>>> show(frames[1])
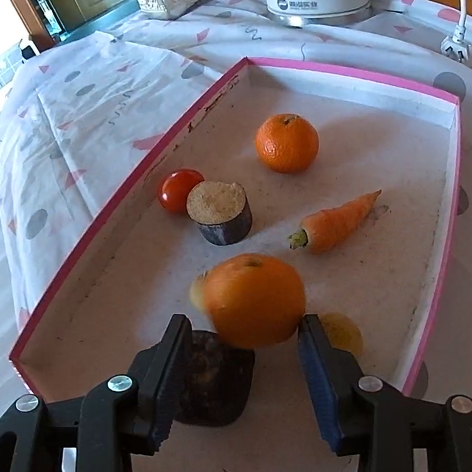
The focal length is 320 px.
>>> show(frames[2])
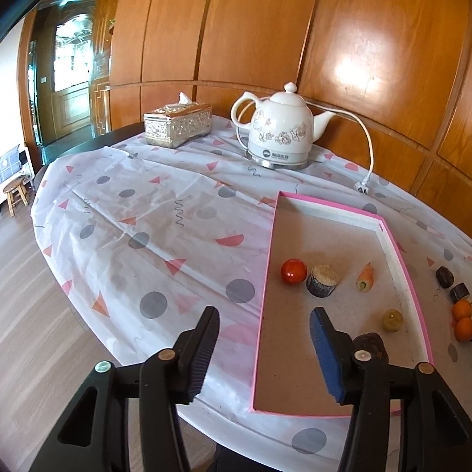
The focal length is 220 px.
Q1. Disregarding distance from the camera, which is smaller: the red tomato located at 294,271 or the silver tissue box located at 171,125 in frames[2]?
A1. the red tomato

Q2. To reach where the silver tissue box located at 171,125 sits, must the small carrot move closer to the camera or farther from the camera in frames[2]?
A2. farther

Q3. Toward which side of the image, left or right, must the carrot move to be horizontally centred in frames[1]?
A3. left

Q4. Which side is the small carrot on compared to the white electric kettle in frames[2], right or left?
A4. right

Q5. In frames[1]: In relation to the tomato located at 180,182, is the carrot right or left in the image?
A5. right

